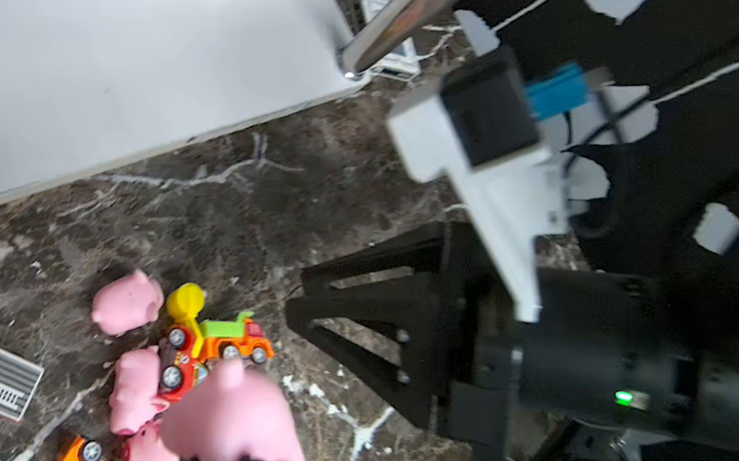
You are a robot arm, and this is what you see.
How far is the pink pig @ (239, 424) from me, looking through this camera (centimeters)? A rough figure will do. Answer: Approximately 10 cm.
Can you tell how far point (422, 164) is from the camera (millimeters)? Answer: 207 mm.
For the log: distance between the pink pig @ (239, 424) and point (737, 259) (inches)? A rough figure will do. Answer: About 6 in.
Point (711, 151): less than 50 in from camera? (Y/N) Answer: Y
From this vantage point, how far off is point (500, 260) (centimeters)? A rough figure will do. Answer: About 21 cm from the camera.
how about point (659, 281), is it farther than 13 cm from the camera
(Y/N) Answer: Y
